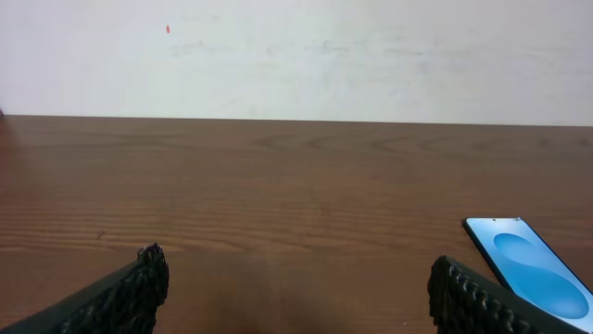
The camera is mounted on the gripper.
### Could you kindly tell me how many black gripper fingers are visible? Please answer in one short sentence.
There are two black gripper fingers visible.

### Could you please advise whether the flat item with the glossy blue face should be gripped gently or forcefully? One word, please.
Gently

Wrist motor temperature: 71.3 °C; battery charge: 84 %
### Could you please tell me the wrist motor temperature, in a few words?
71.3 °C

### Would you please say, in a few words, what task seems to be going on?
Possibly picking up a flat object

### What's the 3D distance pixel 561,58 to the pale wall at 296,56? Use mm. Roughly is fine.
approx. 505 millimeters

### Depth estimate for the pale wall at 296,56, please. Use mm. Roughly is fine.
approx. 549 millimeters

